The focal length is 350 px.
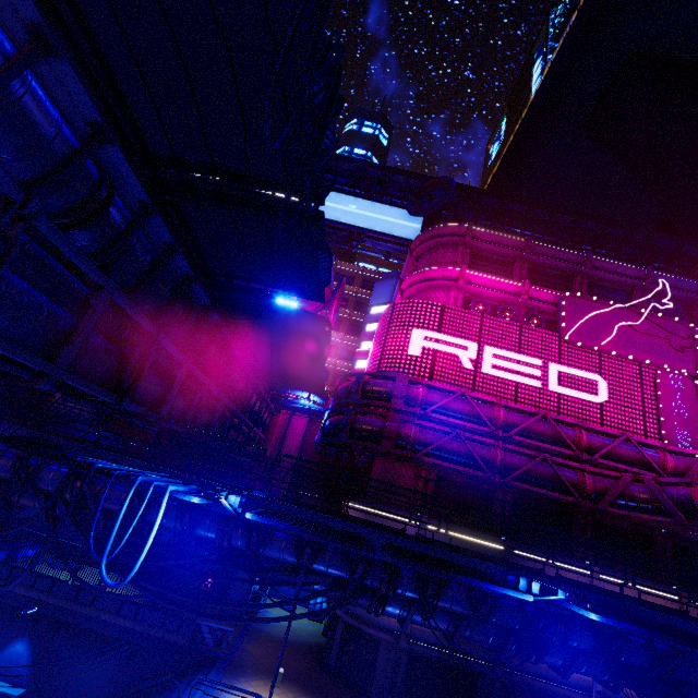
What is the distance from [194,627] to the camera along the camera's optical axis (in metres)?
19.0

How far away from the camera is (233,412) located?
63.8 ft

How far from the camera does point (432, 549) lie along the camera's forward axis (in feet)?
31.0

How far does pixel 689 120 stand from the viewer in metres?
38.0

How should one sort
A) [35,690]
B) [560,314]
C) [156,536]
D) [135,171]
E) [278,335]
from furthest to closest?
[560,314], [35,690], [278,335], [156,536], [135,171]

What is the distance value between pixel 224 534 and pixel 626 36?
6143 centimetres

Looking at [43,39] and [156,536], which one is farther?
[156,536]

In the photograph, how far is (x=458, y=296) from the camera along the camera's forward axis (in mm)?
27703

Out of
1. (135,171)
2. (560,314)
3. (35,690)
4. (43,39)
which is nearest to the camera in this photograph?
(43,39)

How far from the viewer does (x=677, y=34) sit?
1503 inches

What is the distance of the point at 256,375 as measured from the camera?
21.1m

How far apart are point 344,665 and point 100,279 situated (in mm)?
23846

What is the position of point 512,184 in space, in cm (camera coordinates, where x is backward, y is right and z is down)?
(-6034, 2819, -2838)

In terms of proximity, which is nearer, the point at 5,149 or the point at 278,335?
the point at 5,149

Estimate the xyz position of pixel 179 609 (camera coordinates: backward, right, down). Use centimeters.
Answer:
(-1020, -495, 760)

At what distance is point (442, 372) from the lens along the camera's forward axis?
76.9 ft

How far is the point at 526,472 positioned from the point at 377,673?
13386 mm

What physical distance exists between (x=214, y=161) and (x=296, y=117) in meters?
4.17

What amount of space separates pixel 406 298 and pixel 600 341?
14874 millimetres

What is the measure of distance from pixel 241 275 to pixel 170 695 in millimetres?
19796

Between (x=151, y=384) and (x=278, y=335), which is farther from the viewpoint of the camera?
(x=278, y=335)

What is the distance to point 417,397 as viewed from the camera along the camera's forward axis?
69.9ft

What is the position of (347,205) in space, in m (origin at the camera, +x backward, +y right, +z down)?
(-38.44, -0.18, -15.80)
